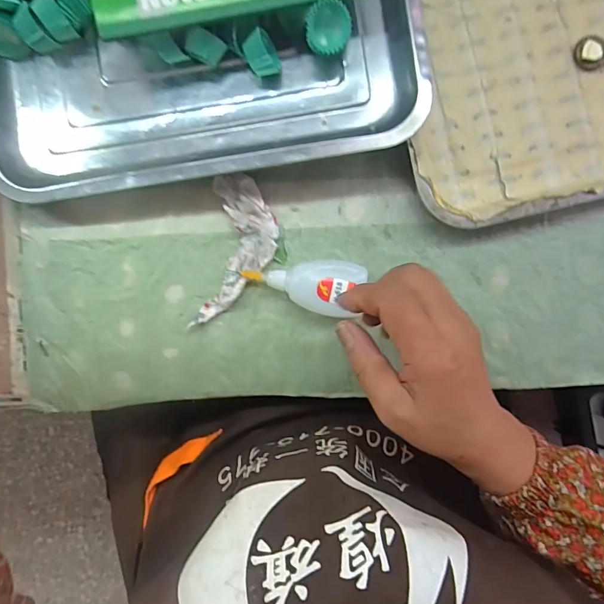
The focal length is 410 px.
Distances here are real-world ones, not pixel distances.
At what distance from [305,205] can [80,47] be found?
22.4 cm

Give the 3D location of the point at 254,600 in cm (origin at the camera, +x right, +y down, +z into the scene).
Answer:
(-2.4, 15.2, 21.1)

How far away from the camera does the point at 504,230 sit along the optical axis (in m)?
0.352

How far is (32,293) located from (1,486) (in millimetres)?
1113

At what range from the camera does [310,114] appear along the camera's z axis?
12.85 inches

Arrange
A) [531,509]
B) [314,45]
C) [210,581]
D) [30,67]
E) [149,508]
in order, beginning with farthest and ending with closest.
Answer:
[149,508] → [30,67] → [314,45] → [531,509] → [210,581]

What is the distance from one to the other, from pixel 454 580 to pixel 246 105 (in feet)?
1.123

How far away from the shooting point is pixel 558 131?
347 millimetres

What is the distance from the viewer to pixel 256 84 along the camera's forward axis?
1.105 ft

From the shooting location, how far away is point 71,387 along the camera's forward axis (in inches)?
13.81

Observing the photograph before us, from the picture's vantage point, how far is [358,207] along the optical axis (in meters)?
0.351

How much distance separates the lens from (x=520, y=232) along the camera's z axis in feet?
1.157

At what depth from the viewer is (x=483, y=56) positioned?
34.8cm

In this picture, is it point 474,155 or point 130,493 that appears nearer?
point 474,155

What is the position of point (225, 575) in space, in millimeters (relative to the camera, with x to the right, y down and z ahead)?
(-40, 144, 218)

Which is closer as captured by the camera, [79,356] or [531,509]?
[531,509]

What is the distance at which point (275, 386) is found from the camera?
35.6 centimetres

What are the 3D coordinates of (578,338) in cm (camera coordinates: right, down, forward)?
(24.2, 3.2, 35.7)

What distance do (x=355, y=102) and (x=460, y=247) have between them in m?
0.149

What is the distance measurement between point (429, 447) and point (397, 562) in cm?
7.0

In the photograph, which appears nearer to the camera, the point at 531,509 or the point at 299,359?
the point at 531,509

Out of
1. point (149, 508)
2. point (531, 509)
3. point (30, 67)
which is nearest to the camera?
point (531, 509)

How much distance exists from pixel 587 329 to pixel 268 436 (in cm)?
29.3
